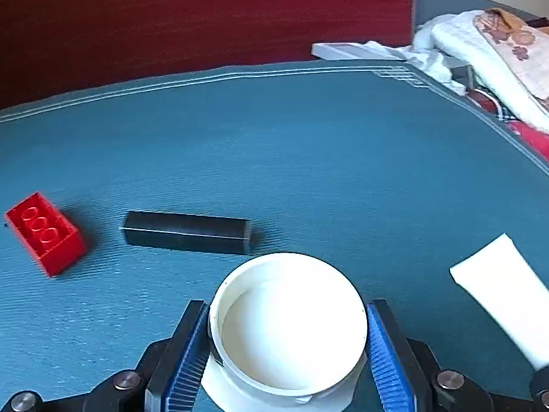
Which way would you flick the red toy brick located at <46, 232>, right or left from the camera's view, to shrink its gap to the white cup located at <288, 334>?
A. left
B. right
B
Interpolating halfway from the tube located at <524, 301> toward the red toy brick located at <46, 232>, is the new point to the right or left of where you started?
A. right
B. left
B
Moving sideways, through which edge could the tube located at <524, 301> leave the frame only after the longer trip: left or right?
A. right
B. left
B
